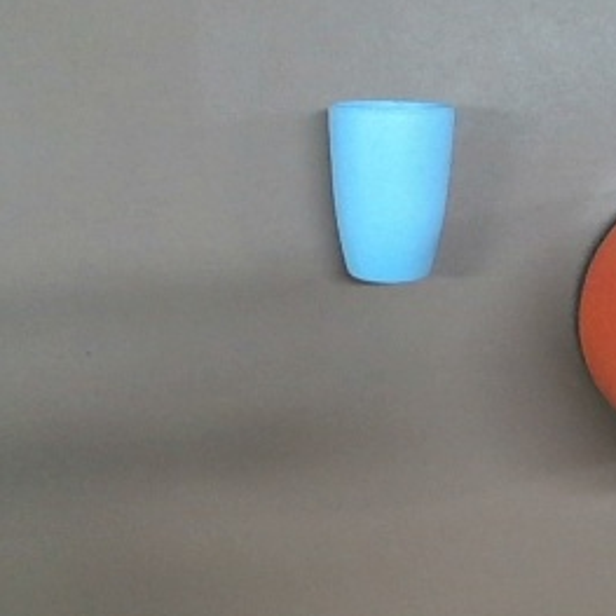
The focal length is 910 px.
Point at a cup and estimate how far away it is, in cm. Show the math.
Location: (389, 146)
Edge pixels: (391, 101), (391, 282)
Size in pixels = 282 - 101 = 181 px
True size ≈ 11.0 cm
Depth = focal length × true size / size in pixels = 910 × 11.0 / 181 = 55.3 cm
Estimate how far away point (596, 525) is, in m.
0.66
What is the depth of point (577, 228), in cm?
60.5
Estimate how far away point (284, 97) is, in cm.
58.4
